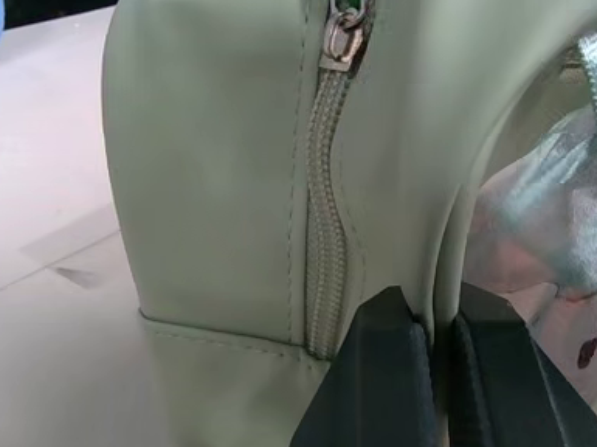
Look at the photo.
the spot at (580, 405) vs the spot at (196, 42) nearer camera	The spot at (580, 405)
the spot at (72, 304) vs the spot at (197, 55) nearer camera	The spot at (197, 55)
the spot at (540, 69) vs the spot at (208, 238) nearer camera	The spot at (540, 69)
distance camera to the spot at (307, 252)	11.7 cm
